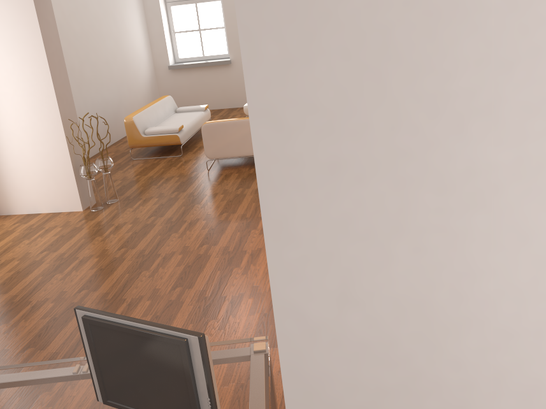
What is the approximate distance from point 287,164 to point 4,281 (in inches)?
187

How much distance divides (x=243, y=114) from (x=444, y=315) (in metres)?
10.4

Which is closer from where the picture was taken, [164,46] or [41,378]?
[41,378]

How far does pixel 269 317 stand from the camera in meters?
3.92

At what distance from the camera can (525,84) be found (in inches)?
32.4

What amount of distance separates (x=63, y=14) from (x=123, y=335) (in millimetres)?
7888

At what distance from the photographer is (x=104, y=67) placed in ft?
31.9

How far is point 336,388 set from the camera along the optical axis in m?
1.07

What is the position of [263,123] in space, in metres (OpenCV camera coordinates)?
(-0.02, -0.13, 0.91)

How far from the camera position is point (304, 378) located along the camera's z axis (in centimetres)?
107

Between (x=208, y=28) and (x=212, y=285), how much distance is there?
8561 mm

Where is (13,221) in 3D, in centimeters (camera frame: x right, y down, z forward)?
(-295, 19, 650)

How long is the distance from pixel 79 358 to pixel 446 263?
6.15 feet

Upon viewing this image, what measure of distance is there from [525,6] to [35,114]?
246 inches

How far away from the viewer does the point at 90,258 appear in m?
5.24

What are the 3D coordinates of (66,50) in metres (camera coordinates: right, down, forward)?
(-3.10, -2.33, 8.51)

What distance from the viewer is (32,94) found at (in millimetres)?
6156

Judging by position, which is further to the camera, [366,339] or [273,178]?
[366,339]

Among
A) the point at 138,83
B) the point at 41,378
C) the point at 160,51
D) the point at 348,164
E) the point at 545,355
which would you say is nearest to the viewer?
the point at 348,164

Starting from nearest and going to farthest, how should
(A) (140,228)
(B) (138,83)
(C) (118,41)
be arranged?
(A) (140,228)
(C) (118,41)
(B) (138,83)

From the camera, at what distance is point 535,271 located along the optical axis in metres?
0.92

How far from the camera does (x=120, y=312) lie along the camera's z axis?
4231mm

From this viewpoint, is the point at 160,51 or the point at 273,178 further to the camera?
the point at 160,51
